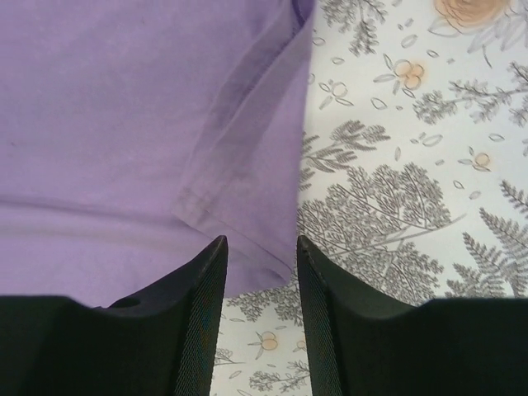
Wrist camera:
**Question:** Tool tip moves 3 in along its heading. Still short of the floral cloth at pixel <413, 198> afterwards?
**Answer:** No

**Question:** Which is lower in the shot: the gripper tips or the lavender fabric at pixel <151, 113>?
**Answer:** The gripper tips

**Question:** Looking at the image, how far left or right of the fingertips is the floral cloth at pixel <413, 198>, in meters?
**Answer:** Right: 0.093 m

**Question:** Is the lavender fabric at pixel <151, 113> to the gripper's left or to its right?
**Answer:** Left

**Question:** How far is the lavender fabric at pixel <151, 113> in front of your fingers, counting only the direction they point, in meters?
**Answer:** 0.087 m

